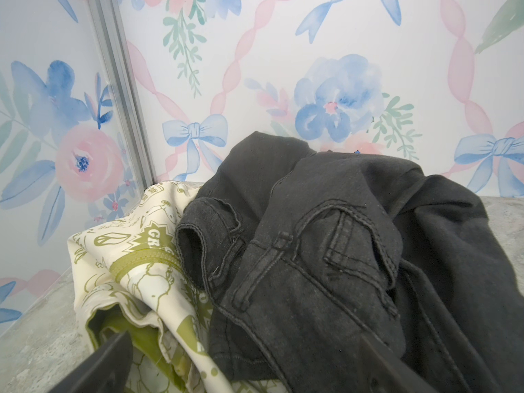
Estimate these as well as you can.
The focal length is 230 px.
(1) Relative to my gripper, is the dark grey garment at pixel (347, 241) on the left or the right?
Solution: Right
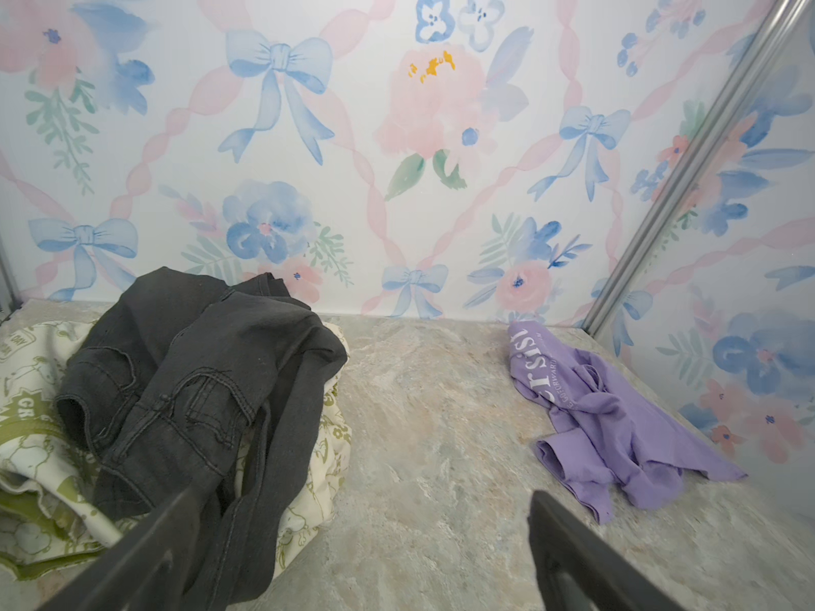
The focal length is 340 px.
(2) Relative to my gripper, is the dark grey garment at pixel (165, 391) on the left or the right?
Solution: Left
